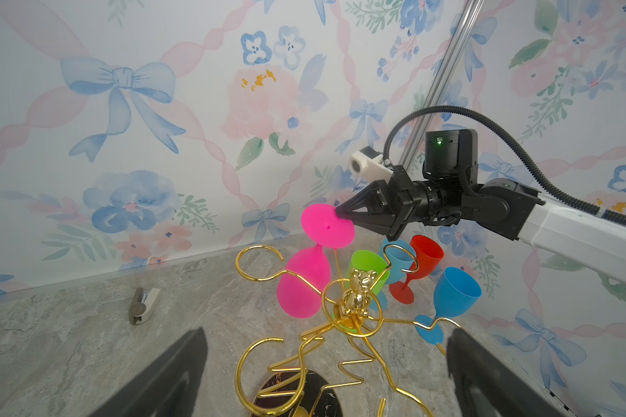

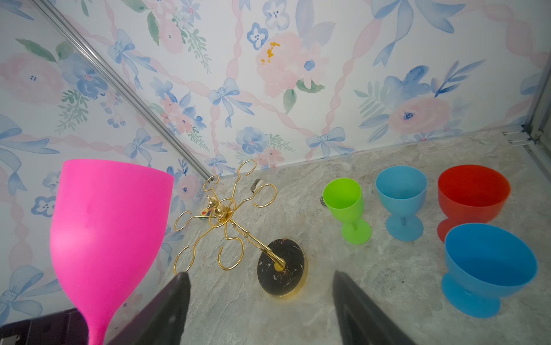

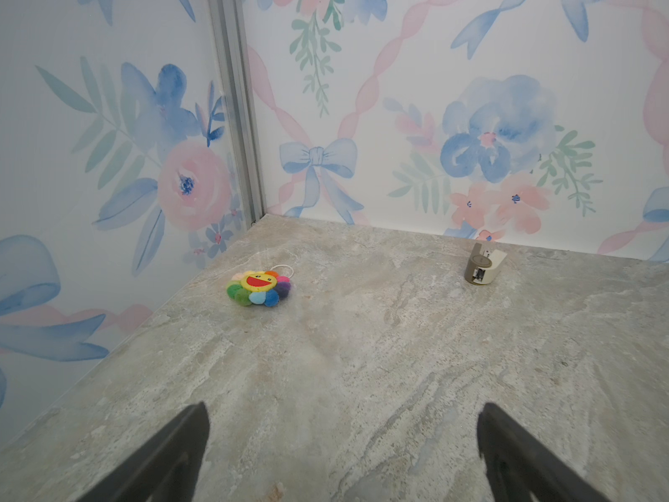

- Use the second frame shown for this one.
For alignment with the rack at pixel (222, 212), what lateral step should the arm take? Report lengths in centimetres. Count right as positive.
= -8
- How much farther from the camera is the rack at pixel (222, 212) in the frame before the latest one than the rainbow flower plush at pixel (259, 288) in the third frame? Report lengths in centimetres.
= 8
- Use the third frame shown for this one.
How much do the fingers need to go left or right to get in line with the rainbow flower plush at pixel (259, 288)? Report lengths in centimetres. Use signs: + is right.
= -9
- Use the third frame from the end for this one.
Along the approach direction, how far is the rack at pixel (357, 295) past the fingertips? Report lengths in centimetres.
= 12
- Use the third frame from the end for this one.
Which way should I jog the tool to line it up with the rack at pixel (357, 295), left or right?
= right
